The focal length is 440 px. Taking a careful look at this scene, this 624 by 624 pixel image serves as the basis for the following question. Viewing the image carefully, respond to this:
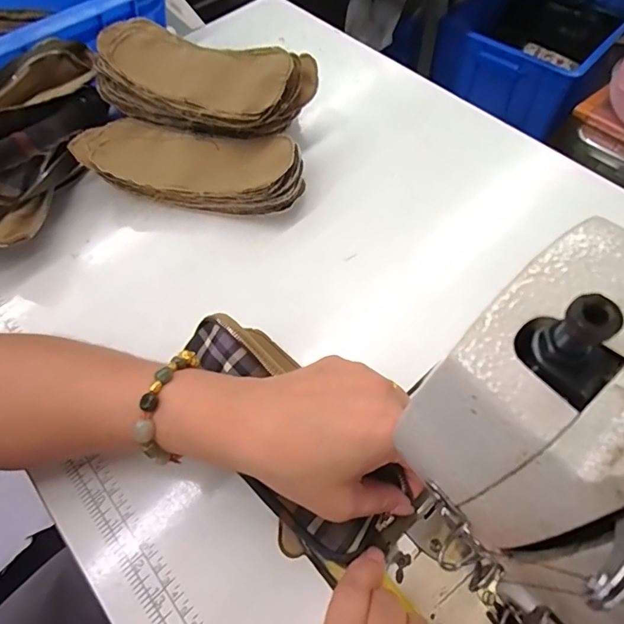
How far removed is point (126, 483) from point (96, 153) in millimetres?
297

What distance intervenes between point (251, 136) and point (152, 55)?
0.138 metres

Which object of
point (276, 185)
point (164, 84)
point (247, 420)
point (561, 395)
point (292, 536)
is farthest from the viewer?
point (164, 84)

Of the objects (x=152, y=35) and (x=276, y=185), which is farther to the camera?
(x=152, y=35)

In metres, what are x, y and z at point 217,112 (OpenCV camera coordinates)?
(-0.090, -0.190, 0.416)

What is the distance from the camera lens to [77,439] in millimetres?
259

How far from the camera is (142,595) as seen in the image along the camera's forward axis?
0.269 meters

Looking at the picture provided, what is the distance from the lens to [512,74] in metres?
1.025

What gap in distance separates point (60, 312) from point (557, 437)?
15.63 inches

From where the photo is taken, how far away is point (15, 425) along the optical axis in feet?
0.822

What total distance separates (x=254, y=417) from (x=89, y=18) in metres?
0.477

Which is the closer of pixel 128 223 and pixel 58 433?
pixel 58 433

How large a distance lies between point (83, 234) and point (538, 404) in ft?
1.363

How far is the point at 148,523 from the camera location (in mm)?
288

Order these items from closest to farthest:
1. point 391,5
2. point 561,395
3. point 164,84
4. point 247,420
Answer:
1. point 561,395
2. point 247,420
3. point 164,84
4. point 391,5

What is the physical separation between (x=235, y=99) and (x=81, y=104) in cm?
15.7

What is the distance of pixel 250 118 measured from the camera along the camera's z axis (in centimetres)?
40.3

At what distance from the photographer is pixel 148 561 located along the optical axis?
0.278 m

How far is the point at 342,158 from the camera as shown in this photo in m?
0.451

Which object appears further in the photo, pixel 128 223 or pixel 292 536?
pixel 128 223

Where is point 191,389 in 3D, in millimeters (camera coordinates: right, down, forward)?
(-69, 44, 251)

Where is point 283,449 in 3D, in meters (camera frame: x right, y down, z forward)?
(-0.015, 0.073, 0.232)

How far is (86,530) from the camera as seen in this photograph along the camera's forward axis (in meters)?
0.291
